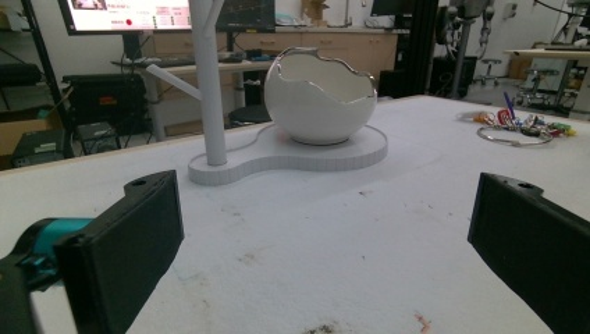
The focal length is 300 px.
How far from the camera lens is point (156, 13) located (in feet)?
4.710

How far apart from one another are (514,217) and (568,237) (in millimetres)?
14

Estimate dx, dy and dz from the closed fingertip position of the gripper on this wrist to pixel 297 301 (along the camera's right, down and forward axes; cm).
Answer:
(-0.9, 6.7, 5.4)

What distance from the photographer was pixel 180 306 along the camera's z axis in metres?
0.164

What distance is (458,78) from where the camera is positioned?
342.7 centimetres

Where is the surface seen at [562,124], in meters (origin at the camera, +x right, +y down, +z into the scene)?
(0.435, -0.069, 0.487)

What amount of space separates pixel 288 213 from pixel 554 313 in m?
0.197

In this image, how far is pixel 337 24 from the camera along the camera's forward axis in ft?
10.174

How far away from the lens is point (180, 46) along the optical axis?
210.1 cm

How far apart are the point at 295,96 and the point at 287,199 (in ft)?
0.377

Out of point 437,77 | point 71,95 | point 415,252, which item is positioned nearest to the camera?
point 415,252

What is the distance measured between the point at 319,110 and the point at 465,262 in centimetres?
19.5

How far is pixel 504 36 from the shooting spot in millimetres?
3878

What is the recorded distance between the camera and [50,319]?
0.156 m

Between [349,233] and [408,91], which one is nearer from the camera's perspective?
[349,233]

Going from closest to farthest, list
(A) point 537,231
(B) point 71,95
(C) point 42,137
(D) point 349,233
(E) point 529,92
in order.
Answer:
1. (A) point 537,231
2. (D) point 349,233
3. (C) point 42,137
4. (B) point 71,95
5. (E) point 529,92

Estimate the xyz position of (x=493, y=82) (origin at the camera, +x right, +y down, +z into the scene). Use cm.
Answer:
(292.7, -124.7, 442.9)

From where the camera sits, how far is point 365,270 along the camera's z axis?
7.46 inches

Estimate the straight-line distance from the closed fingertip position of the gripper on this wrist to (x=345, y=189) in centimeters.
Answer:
18.1

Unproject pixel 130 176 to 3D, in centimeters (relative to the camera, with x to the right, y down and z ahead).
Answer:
(-17.5, 0.9, 31.8)

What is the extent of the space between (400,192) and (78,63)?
3.208m

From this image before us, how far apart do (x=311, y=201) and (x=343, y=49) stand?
299.7 cm

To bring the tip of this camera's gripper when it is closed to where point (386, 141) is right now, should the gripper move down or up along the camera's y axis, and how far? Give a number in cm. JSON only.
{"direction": "up", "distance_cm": 4.0}

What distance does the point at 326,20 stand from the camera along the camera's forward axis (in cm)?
301.8

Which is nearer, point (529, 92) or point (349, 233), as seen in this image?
point (349, 233)

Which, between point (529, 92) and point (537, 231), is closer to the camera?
point (537, 231)

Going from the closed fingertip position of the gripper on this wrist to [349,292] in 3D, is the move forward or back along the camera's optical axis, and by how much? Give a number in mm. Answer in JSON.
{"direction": "forward", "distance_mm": 60}
